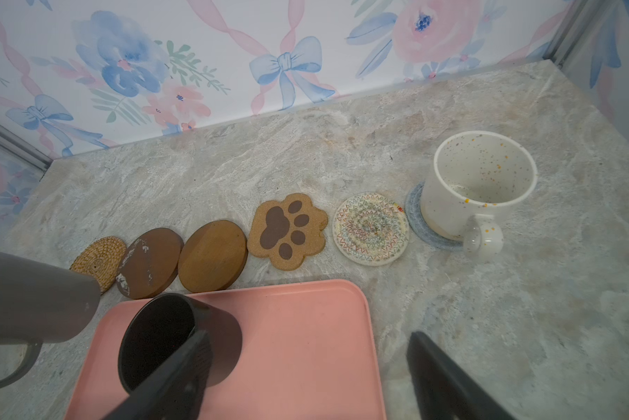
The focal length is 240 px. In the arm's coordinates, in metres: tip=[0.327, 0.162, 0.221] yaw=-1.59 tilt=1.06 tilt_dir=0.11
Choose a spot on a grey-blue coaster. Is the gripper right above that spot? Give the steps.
Grey-blue coaster: pixel (426, 233)
Spot straight below the gripper: (345, 363)
Gap right in the image ≈ 0.118 m
Gap up in the image ≈ 0.134 m
Image right, in the arm's axes = (cos(yaw), sin(yaw)) = (cos(-1.59), sin(-1.59)) = (-0.019, -1.000)
Image up, in the arm's axes = (-sin(yaw), cos(yaw)) = (1.000, -0.019)
Move = gap right × image right + gap up × image up = 0.118 × (-0.019, -1.000) + 0.134 × (1.000, -0.019) = (0.132, -0.121) m
New position = tip + move = (0.327, 0.162) + (0.132, -0.121) = (0.459, 0.041) m
Length of the move = √(0.132² + (-0.121)²) = 0.179 m
Lined up (within 0.02 m)? 0.179 ≥ 0.02, so no
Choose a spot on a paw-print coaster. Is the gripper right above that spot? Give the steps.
Paw-print coaster: pixel (286, 237)
Spot straight below the gripper: (345, 363)
Gap right in the image ≈ -0.074 m
Gap up in the image ≈ 0.150 m
Image right, in the arm's axes = (cos(yaw), sin(yaw)) = (cos(-1.59), sin(-1.59)) = (-0.019, -1.000)
Image up, in the arm's axes = (-sin(yaw), cos(yaw)) = (1.000, -0.019)
Move = gap right × image right + gap up × image up = -0.074 × (-0.019, -1.000) + 0.150 × (1.000, -0.019) = (0.151, 0.071) m
New position = tip + move = (0.327, 0.162) + (0.151, 0.071) = (0.478, 0.233) m
Length of the move = √(0.151² + 0.071²) = 0.167 m
Lined up (within 0.02 m)? 0.167 ≥ 0.02, so no
